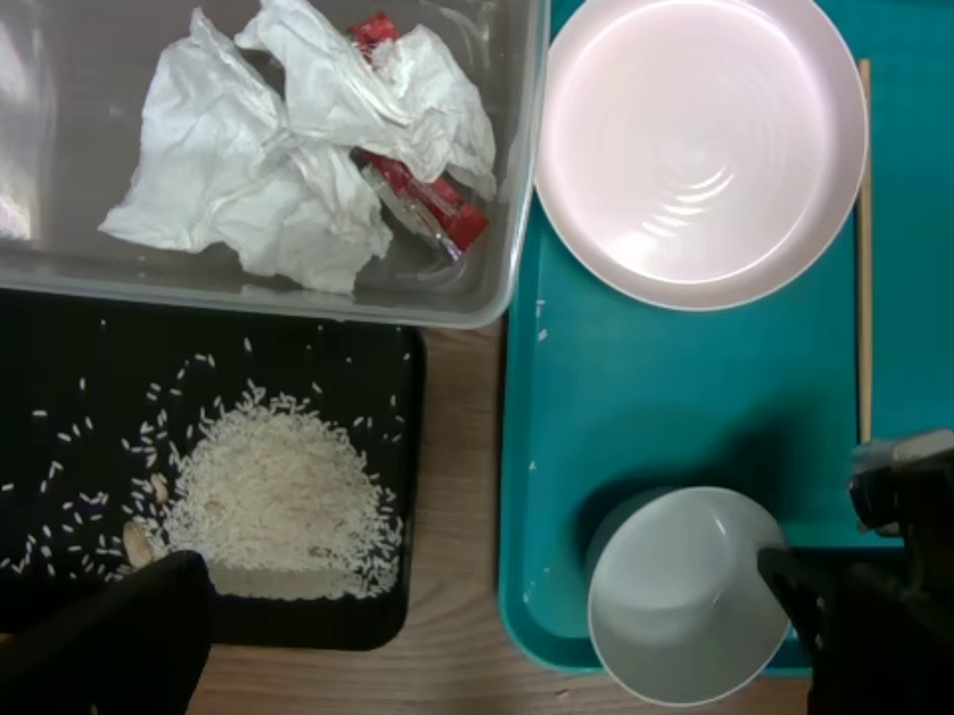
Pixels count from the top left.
- left or right from the gripper to the teal tray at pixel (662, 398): Right.
- jaw tip to the bowl at pixel (688, 618) distance: 33cm.
- TCP approach offset of the teal tray: 26cm.
